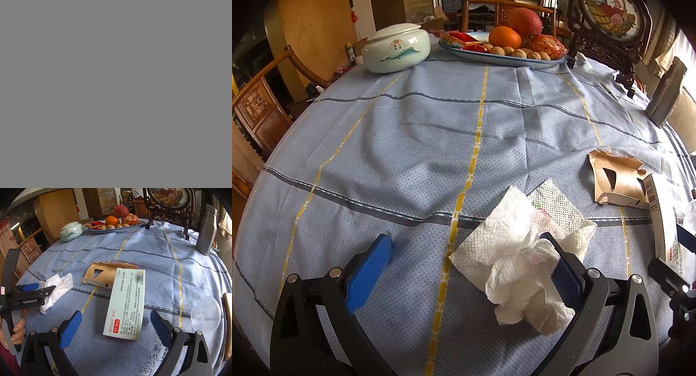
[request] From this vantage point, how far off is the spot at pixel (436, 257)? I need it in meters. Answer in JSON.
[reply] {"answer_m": 0.107}
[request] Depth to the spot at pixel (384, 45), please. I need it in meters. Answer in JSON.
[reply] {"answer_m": 0.211}
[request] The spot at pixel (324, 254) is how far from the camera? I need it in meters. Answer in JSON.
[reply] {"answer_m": 0.102}
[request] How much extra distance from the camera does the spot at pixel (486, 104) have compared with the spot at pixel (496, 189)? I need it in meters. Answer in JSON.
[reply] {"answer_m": 0.065}
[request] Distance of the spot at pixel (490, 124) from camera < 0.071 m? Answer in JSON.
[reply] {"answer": false}
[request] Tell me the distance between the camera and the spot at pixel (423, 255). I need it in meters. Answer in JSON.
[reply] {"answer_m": 0.108}
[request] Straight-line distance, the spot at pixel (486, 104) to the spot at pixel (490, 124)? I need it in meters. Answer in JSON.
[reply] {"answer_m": 0.041}
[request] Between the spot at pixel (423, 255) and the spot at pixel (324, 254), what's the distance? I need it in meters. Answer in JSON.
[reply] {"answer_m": 0.086}
